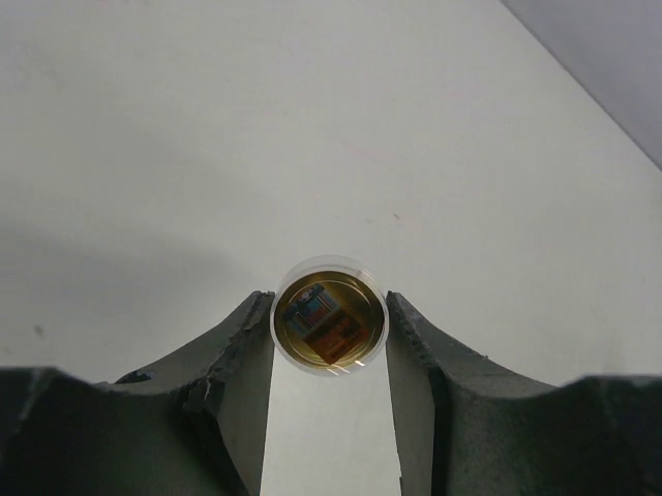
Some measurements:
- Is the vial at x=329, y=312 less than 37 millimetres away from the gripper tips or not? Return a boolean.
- true
